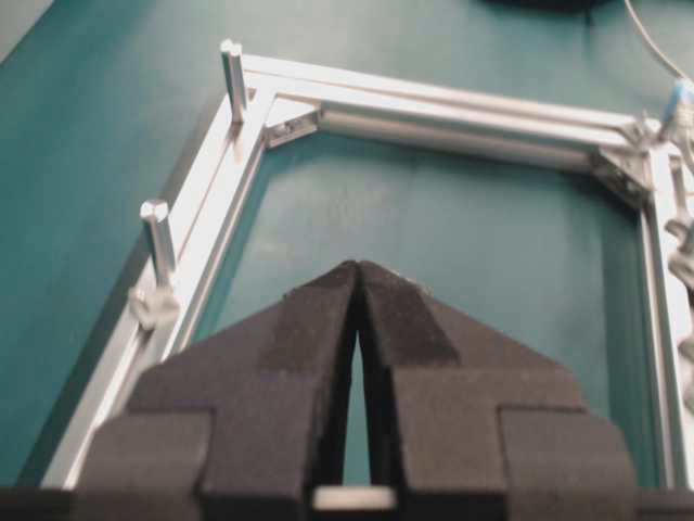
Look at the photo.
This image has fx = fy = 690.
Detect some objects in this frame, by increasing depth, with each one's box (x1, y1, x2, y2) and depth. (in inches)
1. silver metal rod: [140, 199, 177, 287]; 12.2 in
2. silver metal rod: [641, 147, 694, 488]; 14.0 in
3. silver metal rod: [42, 90, 275, 488]; 15.5 in
4. silver metal rod: [220, 39, 248, 124]; 15.7 in
5. silver aluminum frame: [42, 55, 694, 488]; 18.1 in
6. silver metal rod: [244, 54, 637, 129]; 18.7 in

